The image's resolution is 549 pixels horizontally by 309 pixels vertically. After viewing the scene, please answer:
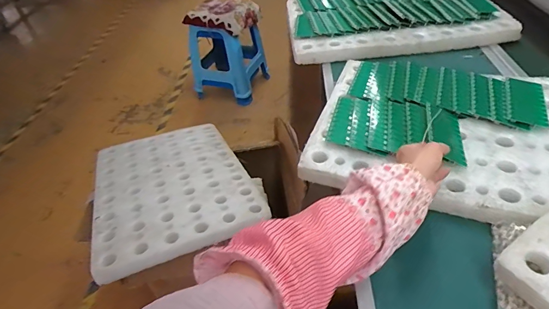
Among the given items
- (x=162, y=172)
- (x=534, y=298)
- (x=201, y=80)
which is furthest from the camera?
(x=201, y=80)

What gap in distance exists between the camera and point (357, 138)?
600 millimetres

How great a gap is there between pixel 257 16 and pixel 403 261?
1.888 m

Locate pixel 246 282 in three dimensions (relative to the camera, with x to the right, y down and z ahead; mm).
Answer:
(-25, 115, 321)

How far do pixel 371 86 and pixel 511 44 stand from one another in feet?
1.526

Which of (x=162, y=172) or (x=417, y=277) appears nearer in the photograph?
(x=417, y=277)

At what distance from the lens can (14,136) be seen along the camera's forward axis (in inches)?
89.59

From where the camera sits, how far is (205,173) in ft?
3.035

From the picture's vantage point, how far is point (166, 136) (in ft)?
3.840

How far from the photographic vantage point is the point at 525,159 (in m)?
0.551

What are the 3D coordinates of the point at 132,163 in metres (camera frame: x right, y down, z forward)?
(-0.410, 0.026, 1.029)

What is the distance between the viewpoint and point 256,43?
2.155 meters

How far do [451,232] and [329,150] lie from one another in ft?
0.736

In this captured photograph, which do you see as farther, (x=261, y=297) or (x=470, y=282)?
(x=470, y=282)

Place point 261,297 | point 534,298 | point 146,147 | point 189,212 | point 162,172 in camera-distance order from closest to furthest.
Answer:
1. point 261,297
2. point 534,298
3. point 189,212
4. point 162,172
5. point 146,147

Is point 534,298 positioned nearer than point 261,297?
No

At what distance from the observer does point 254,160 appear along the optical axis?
3.778 feet

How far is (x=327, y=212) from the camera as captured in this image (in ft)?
1.272

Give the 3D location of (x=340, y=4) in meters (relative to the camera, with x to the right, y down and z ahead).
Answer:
(0.195, -0.442, 1.048)

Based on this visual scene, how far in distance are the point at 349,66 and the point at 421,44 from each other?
218 mm

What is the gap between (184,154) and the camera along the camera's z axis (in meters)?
1.032

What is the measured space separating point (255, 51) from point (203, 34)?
0.321 metres

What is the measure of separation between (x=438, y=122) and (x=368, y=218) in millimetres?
310
